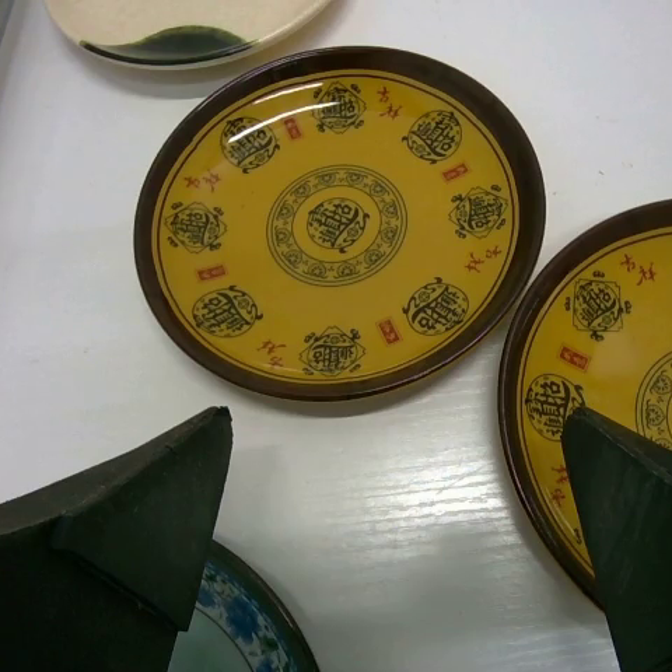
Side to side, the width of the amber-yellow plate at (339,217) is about 5.9 in.
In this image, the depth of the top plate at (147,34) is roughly 10.2 in.
